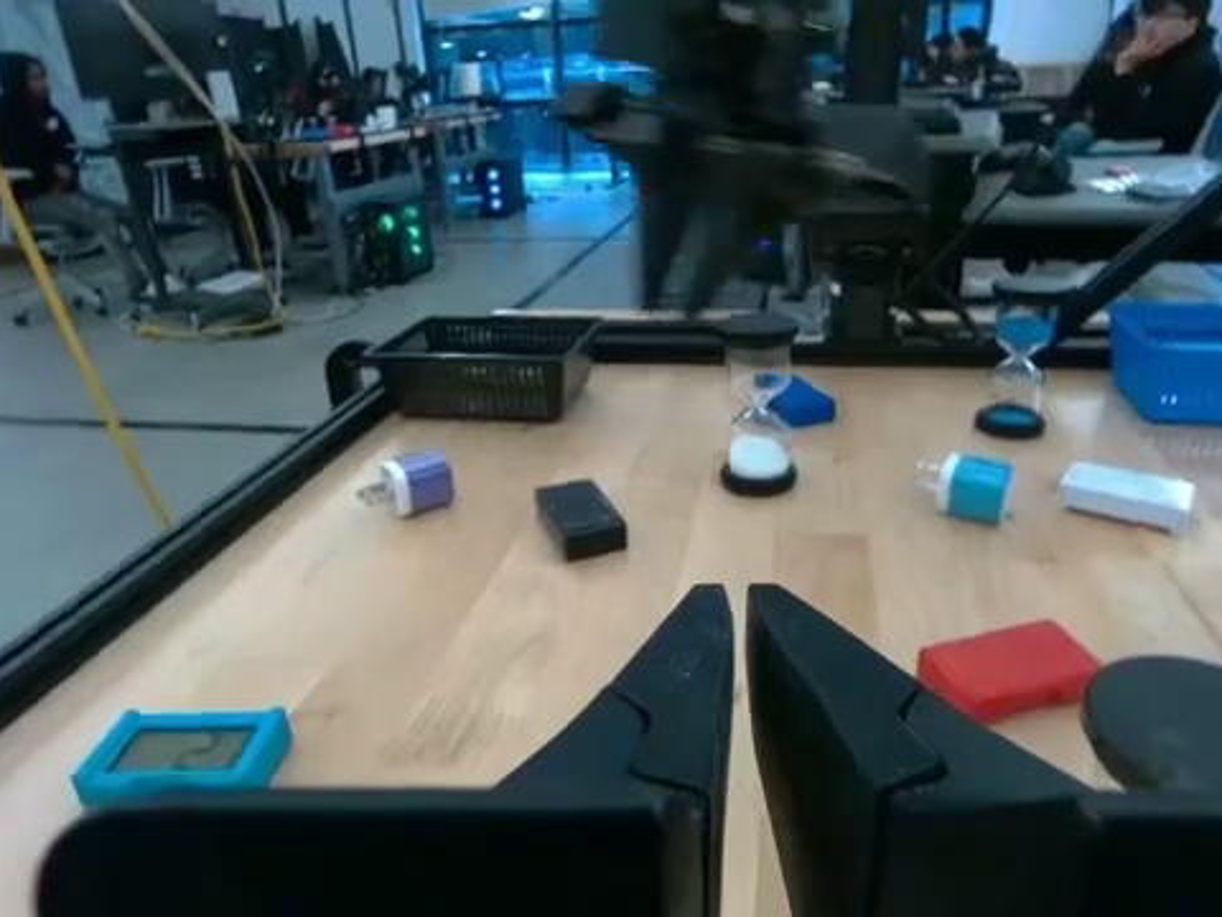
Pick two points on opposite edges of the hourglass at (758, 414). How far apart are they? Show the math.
Actual span ≈ 10.4 cm
Endpoints: (758, 314), (758, 495)
Apparent span = 495 - 314 = 181 px
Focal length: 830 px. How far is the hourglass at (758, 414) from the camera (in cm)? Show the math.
Distance from the camera = focal length · actual span / apparent span = 830 · 10.4 / 181 = 47.7 cm
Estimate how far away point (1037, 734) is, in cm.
30.2
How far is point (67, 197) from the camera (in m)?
3.699
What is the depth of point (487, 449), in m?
0.564
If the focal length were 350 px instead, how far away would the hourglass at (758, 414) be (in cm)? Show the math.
Distance from the camera = focal length · actual span / apparent span = 350 · 10.4 / 181 = 20.1 cm
